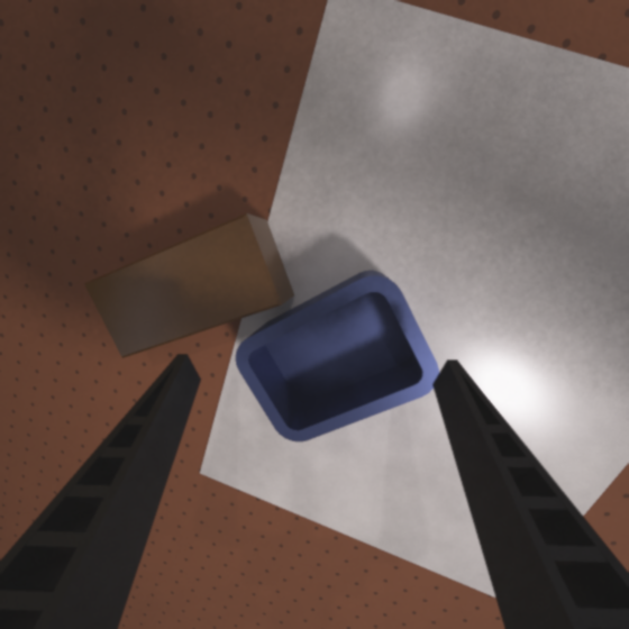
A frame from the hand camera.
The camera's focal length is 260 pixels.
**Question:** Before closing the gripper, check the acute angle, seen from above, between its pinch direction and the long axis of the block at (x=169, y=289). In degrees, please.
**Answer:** 21°

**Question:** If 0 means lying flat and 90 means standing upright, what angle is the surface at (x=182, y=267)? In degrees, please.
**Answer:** 0°

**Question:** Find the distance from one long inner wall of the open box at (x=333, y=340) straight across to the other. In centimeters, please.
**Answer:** 5 centimetres

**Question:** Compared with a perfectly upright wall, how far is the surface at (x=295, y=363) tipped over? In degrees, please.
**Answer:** 90°

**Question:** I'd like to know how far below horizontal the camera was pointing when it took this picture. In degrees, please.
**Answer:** 74°

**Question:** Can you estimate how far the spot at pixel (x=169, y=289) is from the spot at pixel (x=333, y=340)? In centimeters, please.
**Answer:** 9 centimetres

